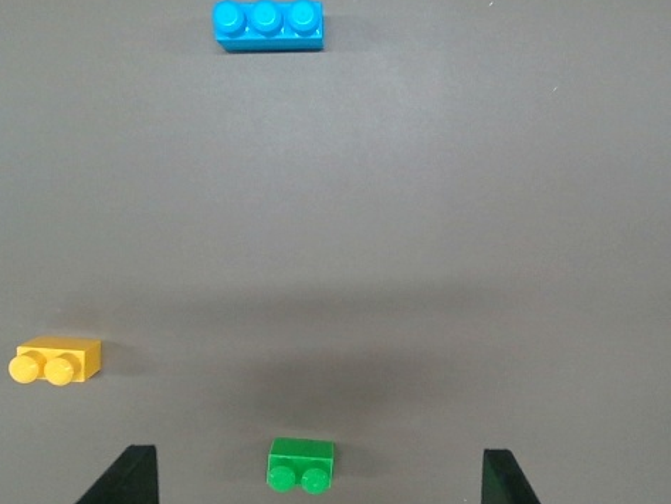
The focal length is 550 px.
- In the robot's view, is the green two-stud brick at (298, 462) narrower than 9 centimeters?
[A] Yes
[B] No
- A
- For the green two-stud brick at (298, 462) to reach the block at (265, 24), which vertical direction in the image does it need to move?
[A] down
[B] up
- B
